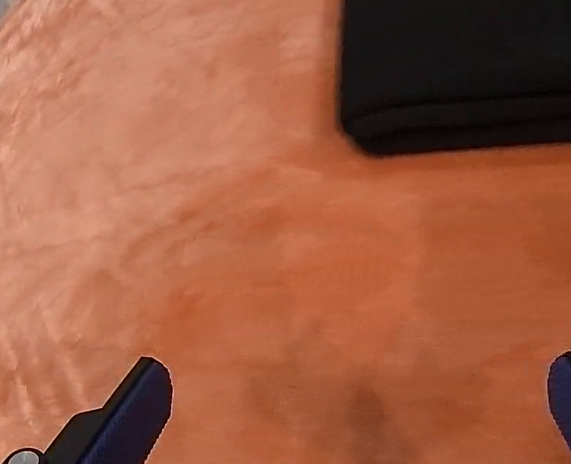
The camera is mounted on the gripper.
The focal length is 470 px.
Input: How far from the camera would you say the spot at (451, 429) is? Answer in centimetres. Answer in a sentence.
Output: Relative to the camera, the spot at (451, 429) sits at a depth of 17 cm.
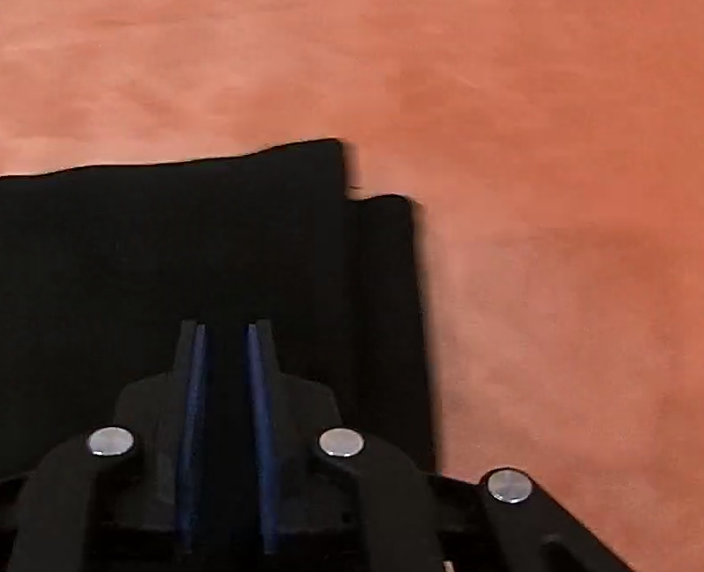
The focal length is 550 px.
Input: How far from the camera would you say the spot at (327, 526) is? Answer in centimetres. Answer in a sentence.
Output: Relative to the camera, the spot at (327, 526) sits at a depth of 7 cm.
